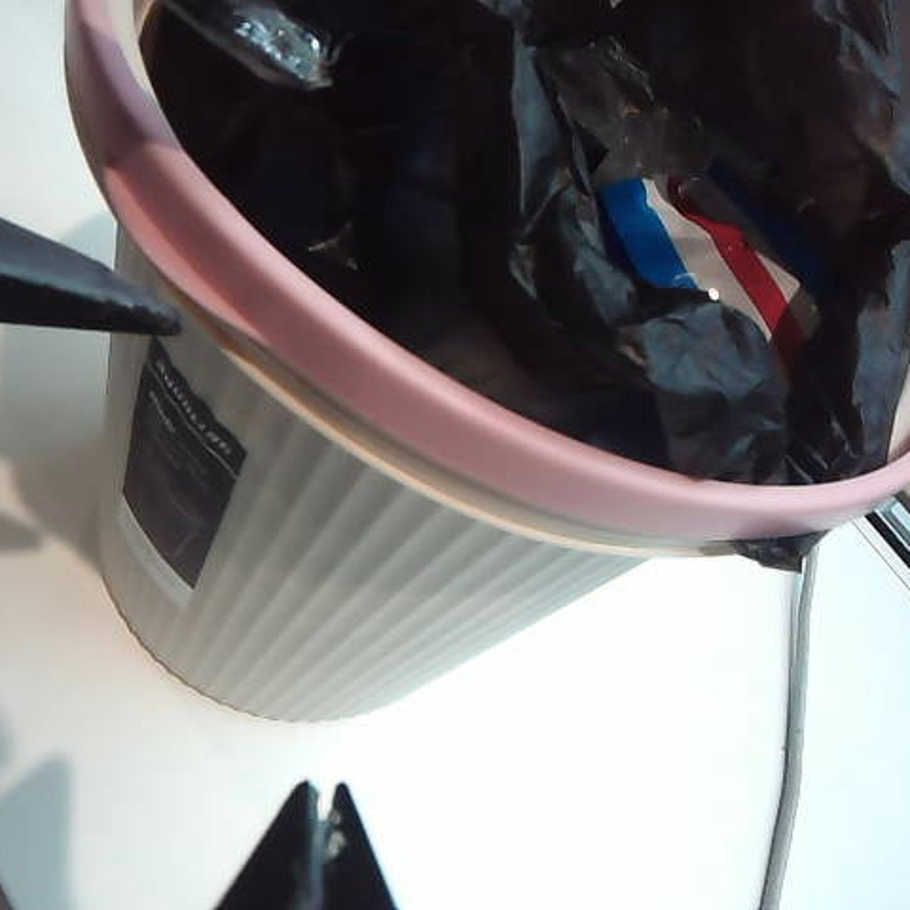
the crinkled black garbage bag at (x=537, y=114) from gripper fingertips ... 11.1 cm
